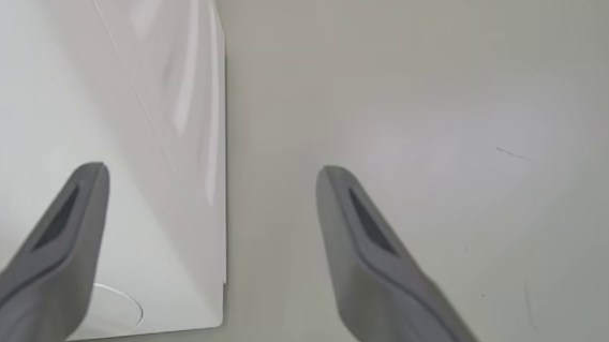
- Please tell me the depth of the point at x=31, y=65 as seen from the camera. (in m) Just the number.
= 0.225
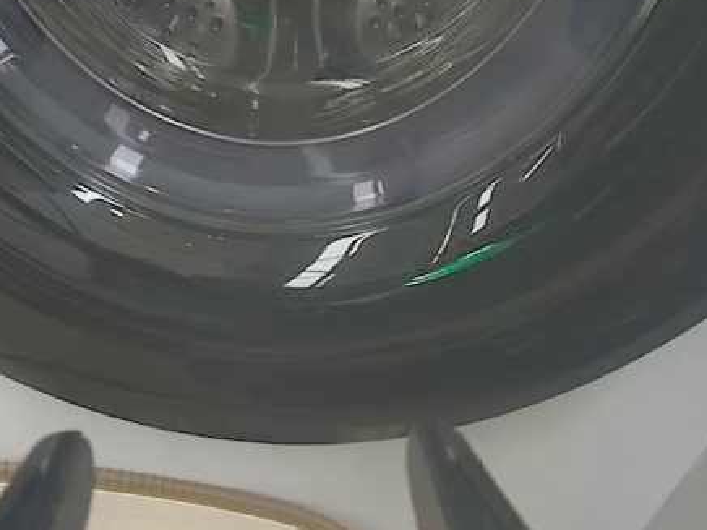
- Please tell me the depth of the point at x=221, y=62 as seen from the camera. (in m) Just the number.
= 0.364
